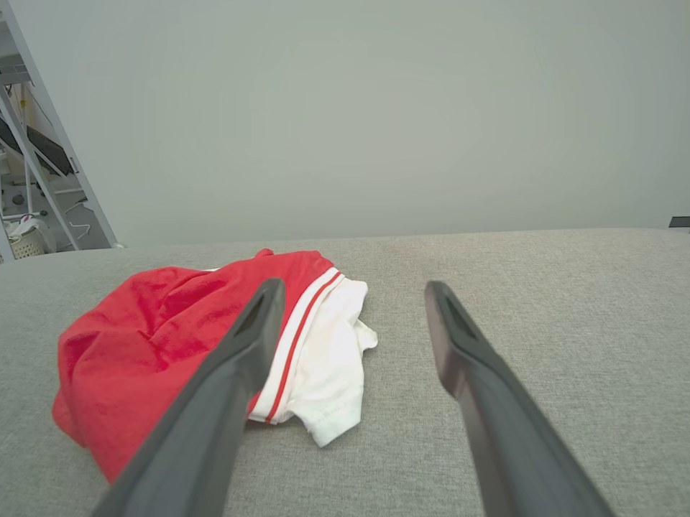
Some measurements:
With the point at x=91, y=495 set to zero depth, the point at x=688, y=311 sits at 0.081 meters.
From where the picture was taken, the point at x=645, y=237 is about 0.393 meters away.
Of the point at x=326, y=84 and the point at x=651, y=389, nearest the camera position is the point at x=651, y=389.
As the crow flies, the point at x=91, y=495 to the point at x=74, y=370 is 0.076 meters.
